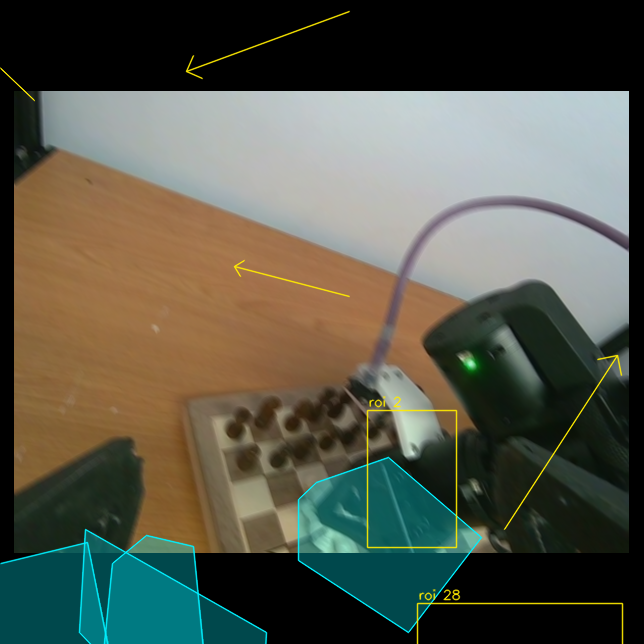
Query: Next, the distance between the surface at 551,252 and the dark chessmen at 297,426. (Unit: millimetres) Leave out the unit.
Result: 624
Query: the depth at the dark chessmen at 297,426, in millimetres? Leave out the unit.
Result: 389
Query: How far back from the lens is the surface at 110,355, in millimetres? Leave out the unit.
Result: 389
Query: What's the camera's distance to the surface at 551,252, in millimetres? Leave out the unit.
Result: 748
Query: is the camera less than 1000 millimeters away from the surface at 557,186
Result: Yes.
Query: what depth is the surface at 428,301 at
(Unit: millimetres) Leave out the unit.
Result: 735
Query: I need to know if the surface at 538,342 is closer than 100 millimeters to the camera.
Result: No.
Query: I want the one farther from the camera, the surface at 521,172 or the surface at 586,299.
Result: surface at 586,299
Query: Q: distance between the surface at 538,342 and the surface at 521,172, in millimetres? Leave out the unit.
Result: 554
